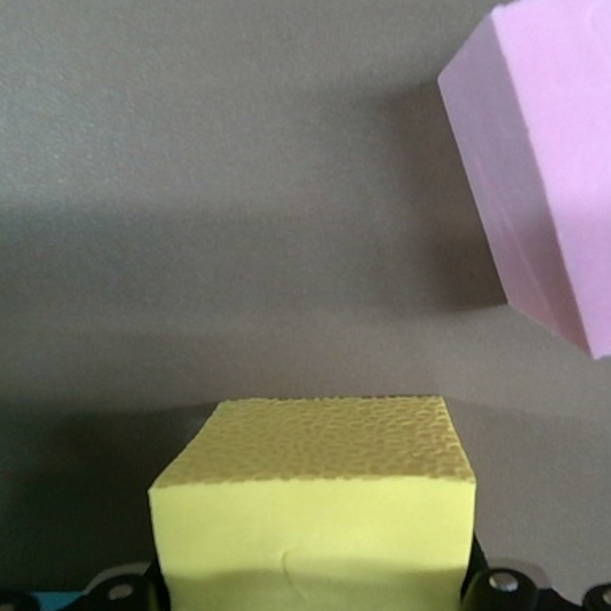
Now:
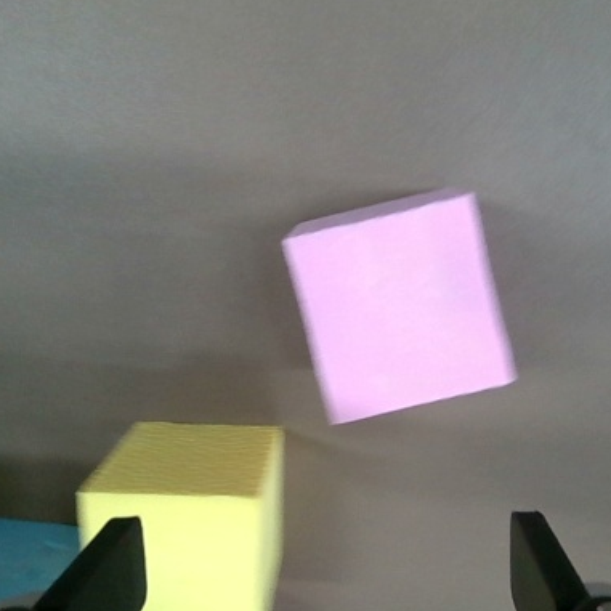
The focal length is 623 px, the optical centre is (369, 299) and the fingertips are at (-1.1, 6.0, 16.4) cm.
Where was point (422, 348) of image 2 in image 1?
out of view
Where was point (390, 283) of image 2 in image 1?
out of view
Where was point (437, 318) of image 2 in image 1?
out of view
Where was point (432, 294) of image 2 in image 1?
out of view
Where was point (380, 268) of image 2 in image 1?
out of view
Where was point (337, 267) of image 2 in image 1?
[587, 57]
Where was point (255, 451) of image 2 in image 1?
[422, 423]
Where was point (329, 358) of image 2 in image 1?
[575, 239]
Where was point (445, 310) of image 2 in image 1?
out of view
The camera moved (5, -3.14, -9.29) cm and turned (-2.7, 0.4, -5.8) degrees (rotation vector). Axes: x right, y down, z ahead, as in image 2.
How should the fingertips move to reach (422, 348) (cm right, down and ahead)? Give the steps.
Match in image 1: out of view, so can't triangulate
Estimated depth ≈ 20.0 cm
Right of the camera = (x - centre x) × depth / focal length = (422 - 369) × 20.0 / 623 = 1.7 cm
Down from the camera = (y - centre y) × depth / focal length = (348 - 299) × 20.0 / 623 = 1.6 cm
Offset = (right, down, depth) - fingertips = (1.7, 1.6, 20.0) - (-1.1, 6.0, 16.4) = (2.8, -4.4, 3.6) cm
Is that point where the fingertips would close? no
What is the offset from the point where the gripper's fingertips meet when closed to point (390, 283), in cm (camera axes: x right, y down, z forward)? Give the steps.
Match in image 1: out of view, so can't triangulate
Estimated depth ≈ 19.6 cm
Right of the camera = (x - centre x) × depth / focal length = (390 - 369) × 19.6 / 623 = 0.7 cm
Down from the camera = (y - centre y) × depth / focal length = (283 - 299) × 19.6 / 623 = -0.5 cm
Offset = (right, down, depth) - fingertips = (0.7, -0.5, 19.6) - (-1.1, 6.0, 16.4) = (1.8, -6.5, 3.2) cm
Is that point where the fingertips would close? no
